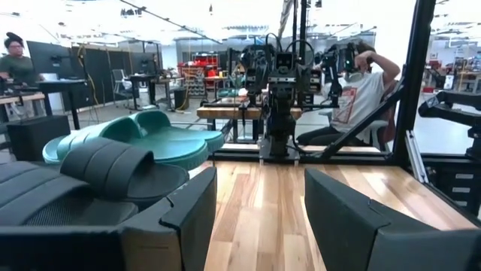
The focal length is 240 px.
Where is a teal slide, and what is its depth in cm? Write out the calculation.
Position in the image: (181, 147)
Endpoints: (66, 135), (223, 142)
Apparent size = sqrt((223 - 66)^2 + (142 - 135)^2) = 157 px
Physical size ≈ 24.5 cm
Distance from the camera = focal length * physical size / apparent size = 240 * 24.5 / 157 = 37.5 cm
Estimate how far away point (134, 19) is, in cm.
488.1
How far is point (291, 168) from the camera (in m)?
0.754
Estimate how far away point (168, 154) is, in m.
0.347
